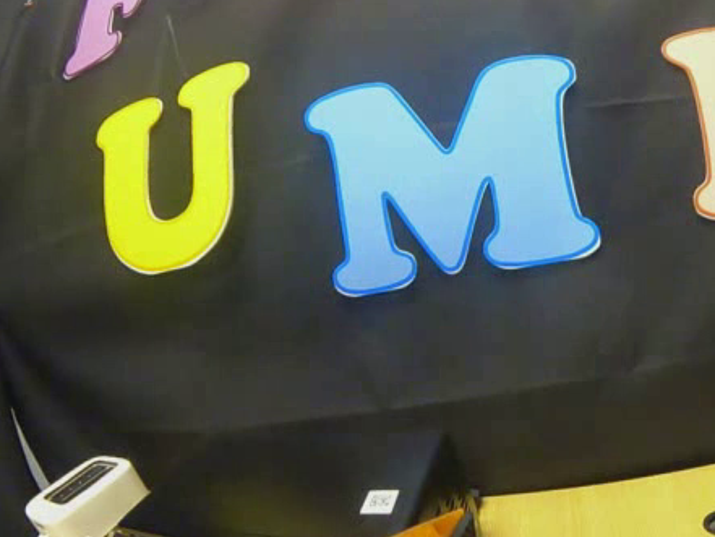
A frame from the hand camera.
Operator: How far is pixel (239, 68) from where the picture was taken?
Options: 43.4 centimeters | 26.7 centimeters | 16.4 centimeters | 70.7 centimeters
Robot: 70.7 centimeters
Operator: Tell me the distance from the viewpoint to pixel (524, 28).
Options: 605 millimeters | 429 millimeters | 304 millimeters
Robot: 605 millimeters
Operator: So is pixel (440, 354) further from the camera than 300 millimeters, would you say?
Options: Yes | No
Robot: Yes
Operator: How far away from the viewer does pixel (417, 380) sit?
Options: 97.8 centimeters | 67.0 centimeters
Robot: 67.0 centimeters
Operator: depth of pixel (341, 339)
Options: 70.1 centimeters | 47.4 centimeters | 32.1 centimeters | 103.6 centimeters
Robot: 70.1 centimeters
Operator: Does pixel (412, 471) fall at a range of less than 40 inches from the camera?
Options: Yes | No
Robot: Yes
